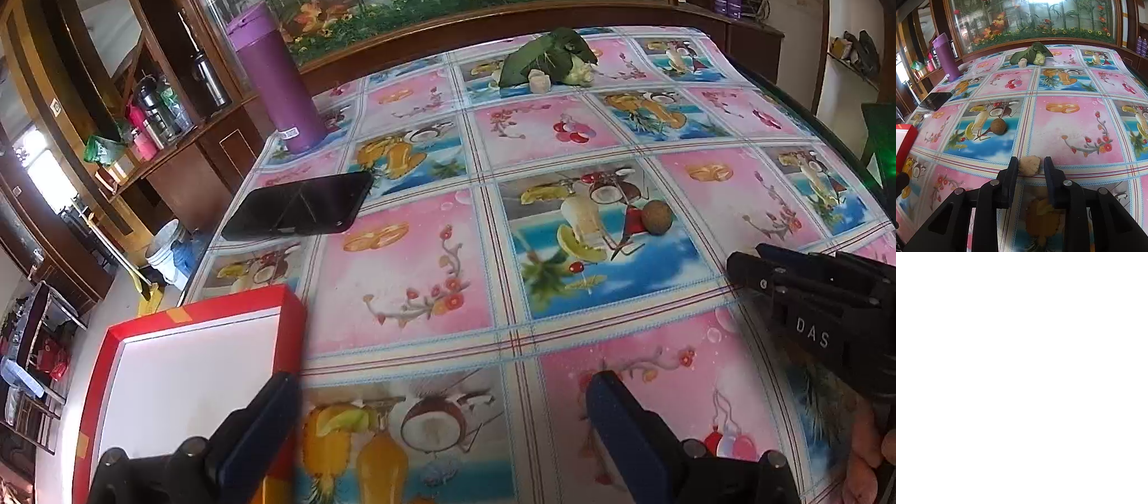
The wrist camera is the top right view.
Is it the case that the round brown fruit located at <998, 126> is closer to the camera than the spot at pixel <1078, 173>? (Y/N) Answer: N
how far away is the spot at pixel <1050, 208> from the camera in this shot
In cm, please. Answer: approximately 9.2 centimeters
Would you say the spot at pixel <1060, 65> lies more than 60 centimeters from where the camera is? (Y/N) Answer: N
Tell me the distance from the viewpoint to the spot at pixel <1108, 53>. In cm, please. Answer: approximately 30.2 centimeters
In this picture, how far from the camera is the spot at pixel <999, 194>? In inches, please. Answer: approximately 2.7 inches
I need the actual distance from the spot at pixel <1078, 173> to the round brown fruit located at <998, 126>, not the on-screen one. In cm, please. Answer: approximately 11.3 centimeters
